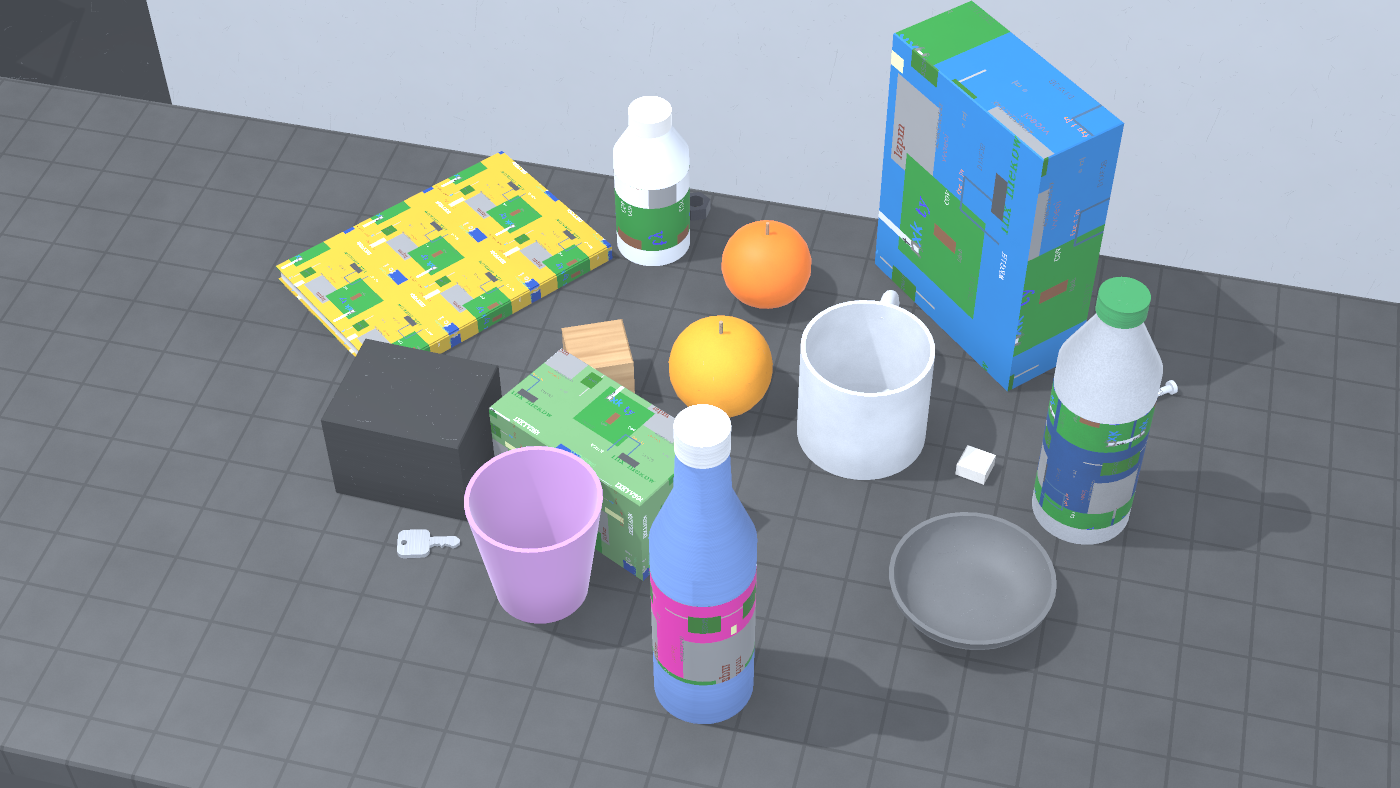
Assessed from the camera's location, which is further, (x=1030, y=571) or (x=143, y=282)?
(x=143, y=282)

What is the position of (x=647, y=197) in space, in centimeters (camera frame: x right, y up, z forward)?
(-3.7, 13.7, 142.1)

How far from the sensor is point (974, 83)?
4.206 feet

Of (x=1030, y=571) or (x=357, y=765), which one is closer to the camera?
(x=357, y=765)

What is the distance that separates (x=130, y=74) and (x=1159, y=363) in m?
2.064

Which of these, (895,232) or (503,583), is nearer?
(503,583)

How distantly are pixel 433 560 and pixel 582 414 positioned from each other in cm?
13.4

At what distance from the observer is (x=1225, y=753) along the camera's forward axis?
1.187 meters

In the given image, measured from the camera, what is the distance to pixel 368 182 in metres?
1.533

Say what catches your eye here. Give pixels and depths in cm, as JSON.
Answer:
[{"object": "box", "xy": [411, 427], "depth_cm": 126.7}, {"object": "book", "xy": [445, 261], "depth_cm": 145.5}]

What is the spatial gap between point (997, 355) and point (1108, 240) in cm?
57.6

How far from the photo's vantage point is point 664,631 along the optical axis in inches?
45.31

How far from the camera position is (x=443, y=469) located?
4.182 ft

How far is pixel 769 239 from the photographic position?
140.3 centimetres

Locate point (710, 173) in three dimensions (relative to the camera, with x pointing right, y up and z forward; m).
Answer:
(0.010, 0.214, 1.969)

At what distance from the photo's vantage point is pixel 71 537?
1301 mm

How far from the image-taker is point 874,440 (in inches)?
51.28

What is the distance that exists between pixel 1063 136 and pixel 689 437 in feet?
1.156
